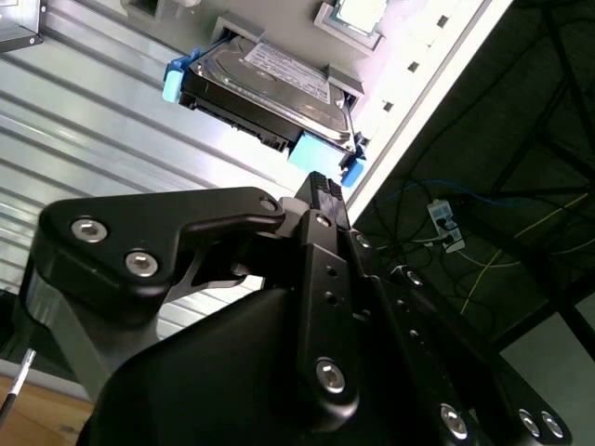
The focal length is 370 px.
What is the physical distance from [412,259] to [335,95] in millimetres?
1292

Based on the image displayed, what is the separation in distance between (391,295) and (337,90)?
22.4 centimetres

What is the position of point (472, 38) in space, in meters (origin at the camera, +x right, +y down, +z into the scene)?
(0.149, -0.154, 0.307)

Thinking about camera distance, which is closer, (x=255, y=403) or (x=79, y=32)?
(x=255, y=403)

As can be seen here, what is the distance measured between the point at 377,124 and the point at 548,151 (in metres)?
1.113

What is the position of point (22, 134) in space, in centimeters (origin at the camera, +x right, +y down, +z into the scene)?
(-28.5, -9.1, 37.9)

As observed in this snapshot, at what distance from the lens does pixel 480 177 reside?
4.118 feet

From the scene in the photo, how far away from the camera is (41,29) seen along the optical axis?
31.8 cm

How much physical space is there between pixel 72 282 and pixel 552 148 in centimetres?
131.4

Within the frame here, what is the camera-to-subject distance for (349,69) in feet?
1.044

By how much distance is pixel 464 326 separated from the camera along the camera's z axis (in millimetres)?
106

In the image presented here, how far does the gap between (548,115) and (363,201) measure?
105.7 cm

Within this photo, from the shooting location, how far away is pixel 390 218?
1.380 meters

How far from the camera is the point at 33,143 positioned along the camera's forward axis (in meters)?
0.383

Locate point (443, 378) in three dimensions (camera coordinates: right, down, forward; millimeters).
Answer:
(31, 33, 76)

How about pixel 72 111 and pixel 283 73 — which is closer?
pixel 283 73

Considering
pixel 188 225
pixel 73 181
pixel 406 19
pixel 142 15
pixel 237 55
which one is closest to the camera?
pixel 188 225

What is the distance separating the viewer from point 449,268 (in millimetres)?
1472

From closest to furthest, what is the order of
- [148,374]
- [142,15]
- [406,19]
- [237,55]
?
1. [148,374]
2. [237,55]
3. [142,15]
4. [406,19]

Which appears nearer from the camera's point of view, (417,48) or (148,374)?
(148,374)

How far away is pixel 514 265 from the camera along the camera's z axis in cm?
144.5

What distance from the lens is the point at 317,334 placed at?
72mm

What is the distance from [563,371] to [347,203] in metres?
1.518
